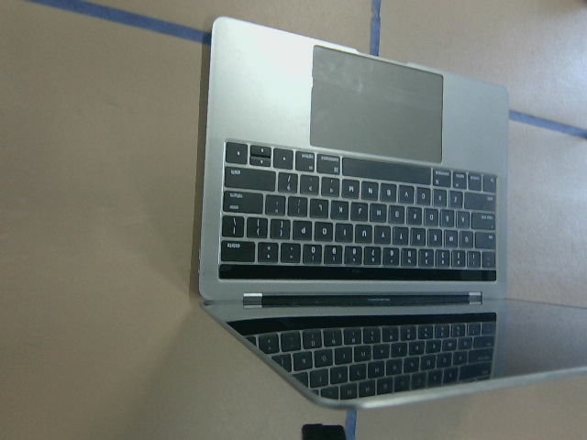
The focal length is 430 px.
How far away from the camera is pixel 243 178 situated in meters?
0.327

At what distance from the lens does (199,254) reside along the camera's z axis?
1.029ft

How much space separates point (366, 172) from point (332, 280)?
0.319 ft

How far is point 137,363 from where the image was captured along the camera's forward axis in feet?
0.990

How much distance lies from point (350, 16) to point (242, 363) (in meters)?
0.310

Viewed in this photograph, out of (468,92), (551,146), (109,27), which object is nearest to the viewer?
(109,27)

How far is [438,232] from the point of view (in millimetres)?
396

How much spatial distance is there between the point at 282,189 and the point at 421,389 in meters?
0.205

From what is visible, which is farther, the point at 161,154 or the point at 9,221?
the point at 161,154

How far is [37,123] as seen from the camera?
0.284 meters

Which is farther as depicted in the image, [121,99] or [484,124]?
[484,124]

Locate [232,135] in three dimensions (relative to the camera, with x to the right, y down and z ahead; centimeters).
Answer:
(-4.7, -6.7, 32.5)

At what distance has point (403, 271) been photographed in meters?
0.379

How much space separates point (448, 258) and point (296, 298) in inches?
6.12

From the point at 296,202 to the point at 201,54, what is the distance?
13.5cm

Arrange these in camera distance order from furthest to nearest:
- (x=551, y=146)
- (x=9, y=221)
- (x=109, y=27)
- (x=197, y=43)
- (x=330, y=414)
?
1. (x=551, y=146)
2. (x=330, y=414)
3. (x=197, y=43)
4. (x=109, y=27)
5. (x=9, y=221)

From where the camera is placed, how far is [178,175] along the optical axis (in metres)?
0.317

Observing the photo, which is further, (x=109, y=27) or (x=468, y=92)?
(x=468, y=92)

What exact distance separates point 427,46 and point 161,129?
0.876 ft

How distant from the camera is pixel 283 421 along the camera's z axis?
0.341 m

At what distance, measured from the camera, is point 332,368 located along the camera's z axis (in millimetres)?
188

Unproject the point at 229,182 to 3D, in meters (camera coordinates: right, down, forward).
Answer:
(-0.049, -0.030, 0.323)

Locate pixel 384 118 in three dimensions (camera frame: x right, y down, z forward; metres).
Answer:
(0.081, -0.092, 0.379)
